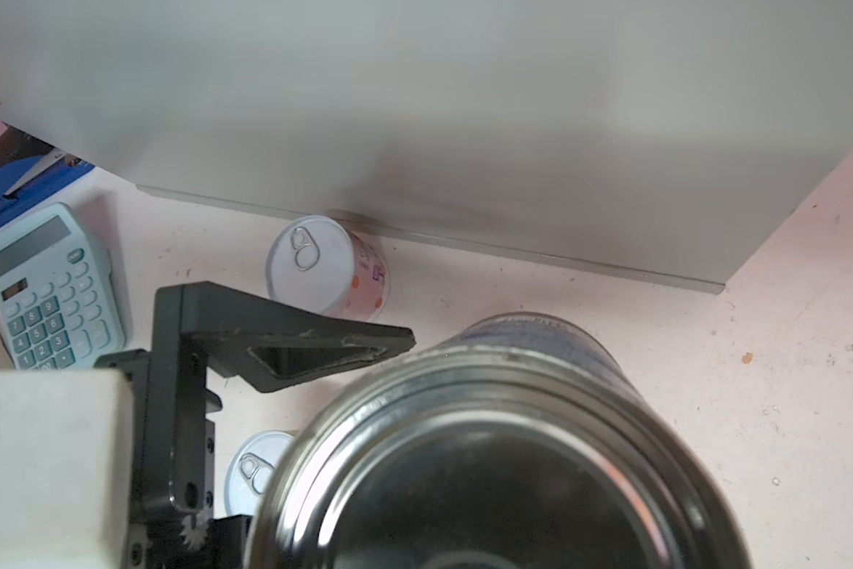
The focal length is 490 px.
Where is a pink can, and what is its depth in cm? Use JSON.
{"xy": [326, 265], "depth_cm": 36.0}
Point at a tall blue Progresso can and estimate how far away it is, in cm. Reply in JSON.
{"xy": [497, 539], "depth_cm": 8.6}
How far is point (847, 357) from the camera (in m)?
0.324
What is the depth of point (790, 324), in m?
0.335
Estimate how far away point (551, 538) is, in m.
0.084
